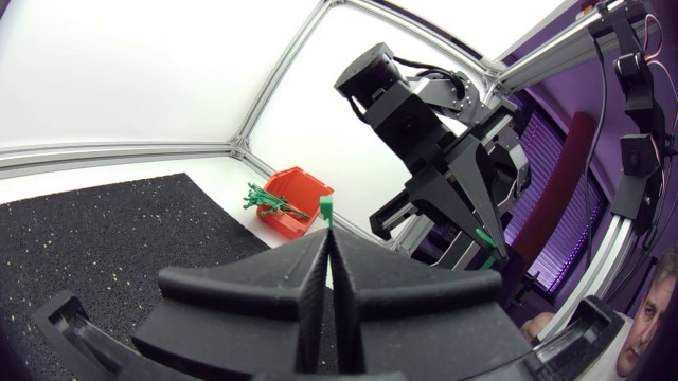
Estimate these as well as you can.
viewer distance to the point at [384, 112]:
17.1 cm
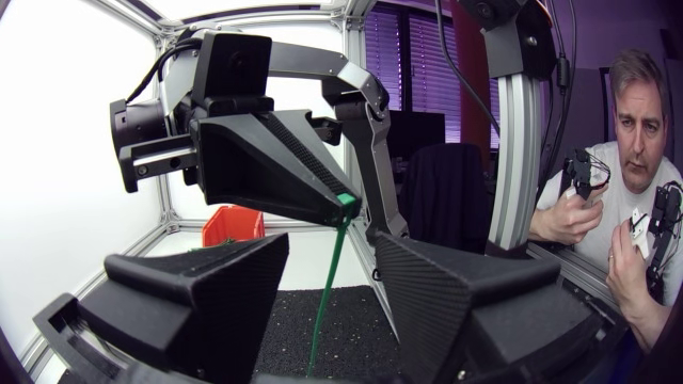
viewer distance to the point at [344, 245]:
72.5 cm
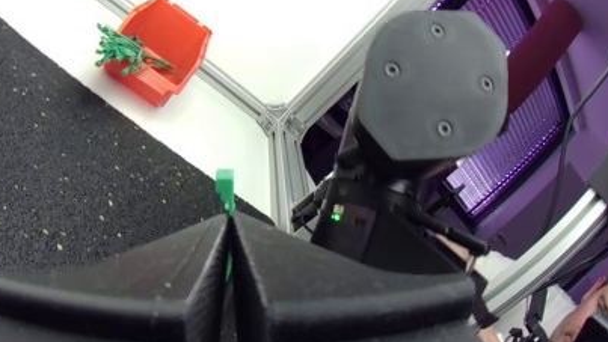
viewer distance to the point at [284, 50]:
81.4 cm
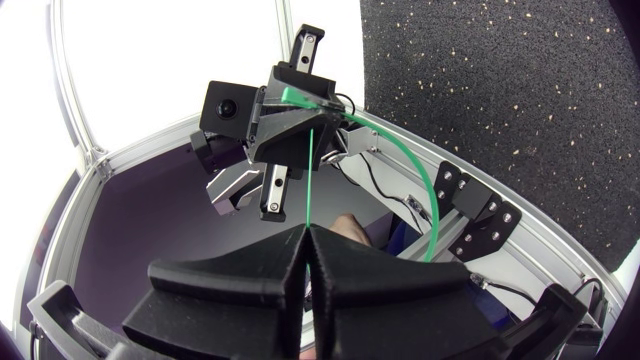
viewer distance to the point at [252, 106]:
18.1 cm
